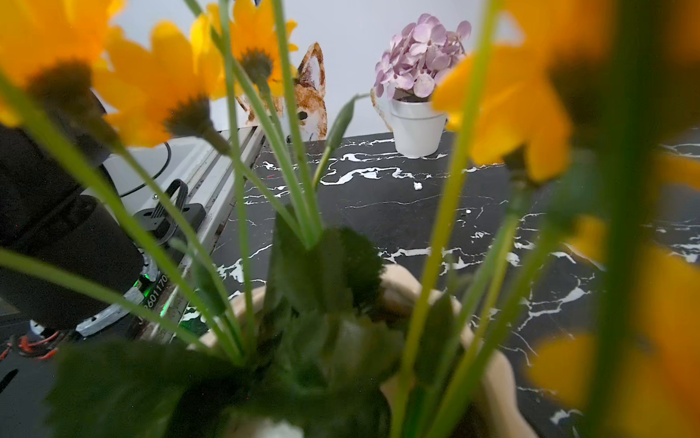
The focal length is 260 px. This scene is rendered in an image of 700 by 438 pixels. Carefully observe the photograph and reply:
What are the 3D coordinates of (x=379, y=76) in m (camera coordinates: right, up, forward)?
(0.030, 0.133, 0.268)

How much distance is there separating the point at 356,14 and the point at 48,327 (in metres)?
0.419

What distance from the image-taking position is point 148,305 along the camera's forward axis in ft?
0.601

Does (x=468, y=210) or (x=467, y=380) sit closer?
(x=467, y=380)

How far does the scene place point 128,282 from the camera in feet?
0.613

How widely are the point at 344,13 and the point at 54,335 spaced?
0.416 metres

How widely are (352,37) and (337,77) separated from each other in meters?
0.053

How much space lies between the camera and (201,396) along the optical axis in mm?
72

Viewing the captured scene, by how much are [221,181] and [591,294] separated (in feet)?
1.116

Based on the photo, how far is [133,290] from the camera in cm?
18.6

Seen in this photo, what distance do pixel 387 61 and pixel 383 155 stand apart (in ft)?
0.298

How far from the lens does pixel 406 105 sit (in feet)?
0.893

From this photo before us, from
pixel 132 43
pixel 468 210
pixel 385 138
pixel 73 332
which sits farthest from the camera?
pixel 385 138

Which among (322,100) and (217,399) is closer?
(217,399)

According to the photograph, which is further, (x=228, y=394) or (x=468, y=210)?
(x=468, y=210)

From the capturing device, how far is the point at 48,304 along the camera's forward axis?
14.7cm

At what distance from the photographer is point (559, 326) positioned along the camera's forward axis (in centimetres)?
14.5

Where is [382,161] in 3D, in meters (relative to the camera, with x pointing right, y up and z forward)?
(0.037, 0.061, 0.305)

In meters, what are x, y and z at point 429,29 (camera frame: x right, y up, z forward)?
(0.073, 0.162, 0.246)

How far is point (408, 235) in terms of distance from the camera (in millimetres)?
211

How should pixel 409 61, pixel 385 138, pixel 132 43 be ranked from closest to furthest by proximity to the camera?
pixel 132 43 < pixel 409 61 < pixel 385 138

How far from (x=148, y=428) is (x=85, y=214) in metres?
0.166

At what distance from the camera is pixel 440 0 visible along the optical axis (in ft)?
1.144
